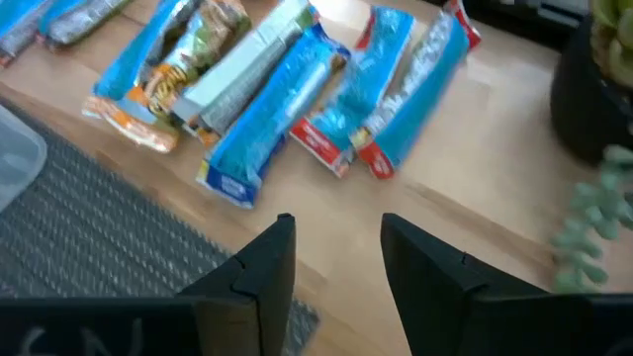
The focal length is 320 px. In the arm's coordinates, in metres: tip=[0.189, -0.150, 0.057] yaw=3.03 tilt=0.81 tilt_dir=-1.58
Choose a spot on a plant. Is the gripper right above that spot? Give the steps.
Plant: at (600, 204)
Where the gripper would land: (347, 266)
Error right in the picture ≈ 0.119 m
Error up in the picture ≈ 0.023 m
Picture right, in the arm's axes = (cos(yaw), sin(yaw)) = (cos(3.03), sin(3.03)) = (-0.994, 0.111)
Picture up, in the arm's axes = (-sin(yaw), cos(yaw)) = (-0.111, -0.994)
Move = error right × picture right + error up × picture up = 0.119 × (-0.994, 0.111) + 0.023 × (-0.111, -0.994) = (-0.121, -0.010) m
Goal = tip + move = (0.189, -0.150) + (-0.121, -0.010) = (0.068, -0.160) m
Distance to move = √((-0.121)² + (-0.010)²) = 0.121 m
Lined up (within 0.02 m)? 0.121 ≥ 0.02, so no
